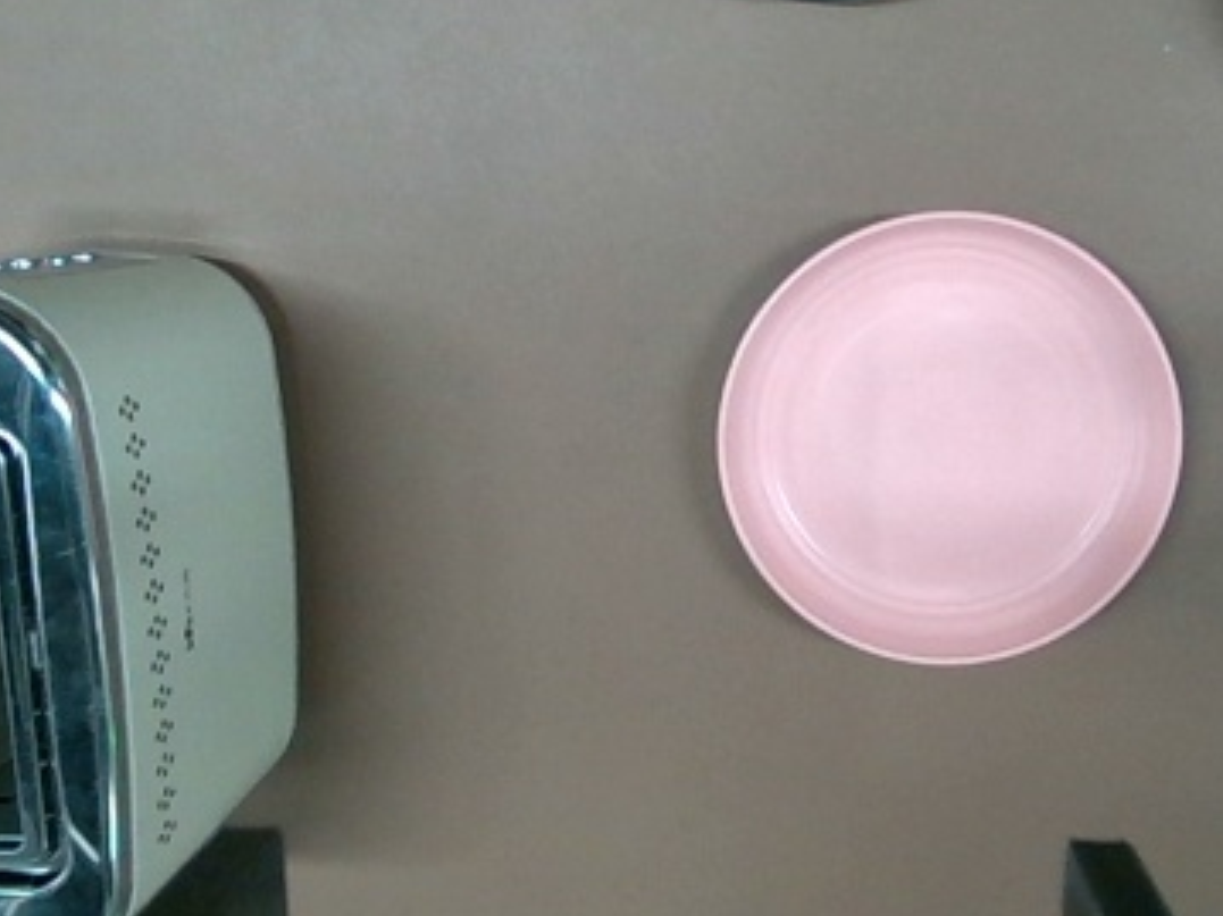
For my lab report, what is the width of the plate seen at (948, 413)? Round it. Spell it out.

Twenty centimetres.

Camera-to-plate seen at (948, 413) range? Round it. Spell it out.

Fifty-nine centimetres.

